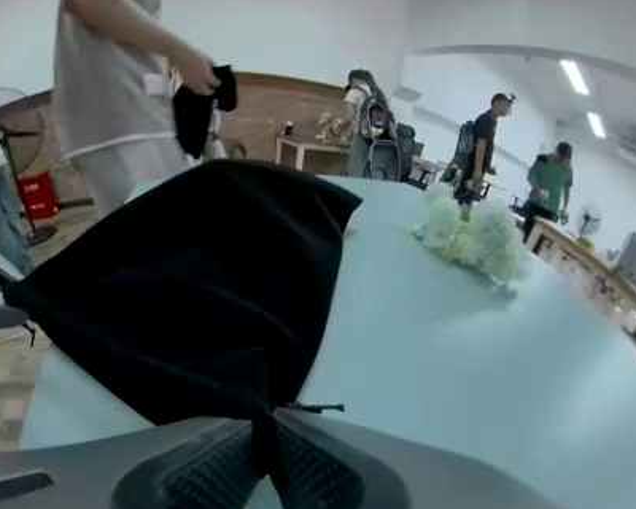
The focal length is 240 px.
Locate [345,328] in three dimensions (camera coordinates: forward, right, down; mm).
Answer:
(169, 21, 52)

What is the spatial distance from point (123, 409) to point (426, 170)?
12.685ft

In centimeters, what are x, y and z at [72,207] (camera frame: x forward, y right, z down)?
(199.6, -286.8, -71.1)

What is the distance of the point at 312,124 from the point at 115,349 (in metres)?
3.25

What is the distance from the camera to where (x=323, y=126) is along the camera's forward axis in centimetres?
289.7

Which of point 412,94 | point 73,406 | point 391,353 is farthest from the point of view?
point 412,94

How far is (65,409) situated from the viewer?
0.212ft

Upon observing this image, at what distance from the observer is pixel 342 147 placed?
8.440ft

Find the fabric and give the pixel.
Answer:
(186, 291)

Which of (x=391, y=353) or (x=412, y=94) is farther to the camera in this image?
(x=412, y=94)

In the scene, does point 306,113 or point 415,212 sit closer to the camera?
point 415,212

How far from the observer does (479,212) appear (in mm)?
301

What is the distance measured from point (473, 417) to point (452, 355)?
0.05 meters

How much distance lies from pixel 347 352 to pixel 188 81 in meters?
0.69

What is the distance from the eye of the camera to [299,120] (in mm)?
2815

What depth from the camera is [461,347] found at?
176 mm

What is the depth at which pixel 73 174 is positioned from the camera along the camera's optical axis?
6.233 ft

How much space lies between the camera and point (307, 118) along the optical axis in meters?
2.84
